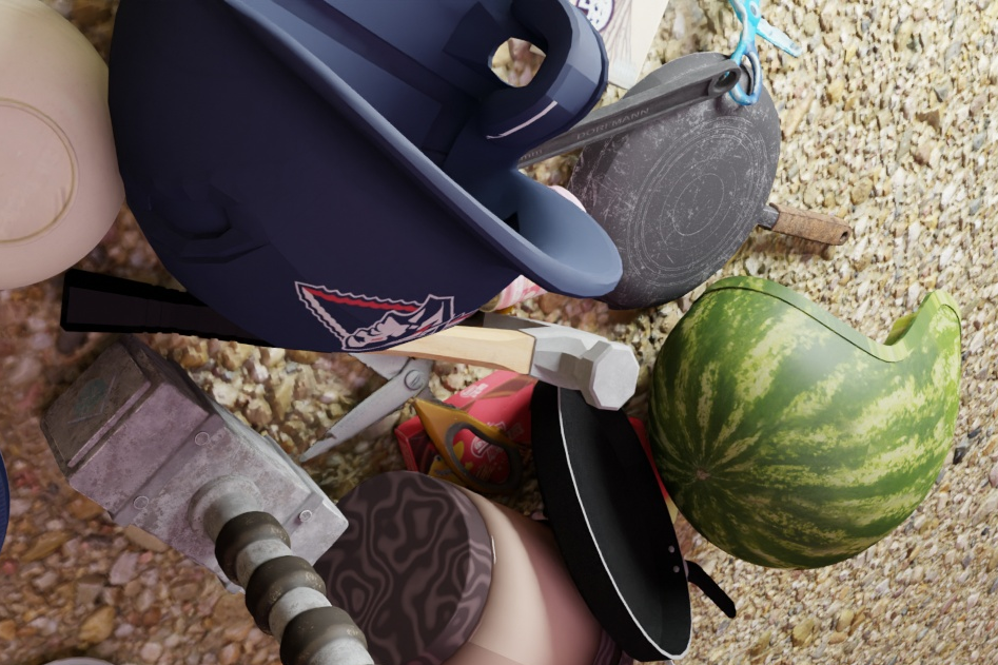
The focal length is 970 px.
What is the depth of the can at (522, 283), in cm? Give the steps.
Edge pixels: (567, 189), (498, 311)
Physical span: about 9.3 cm
Span in pixels = sqrt((567 - 498)^2 + (311 - 189)^2) = 140 px
Depth = focal length * physical span / span in pixels = 970 * 9.3 / 140 = 64.4 cm
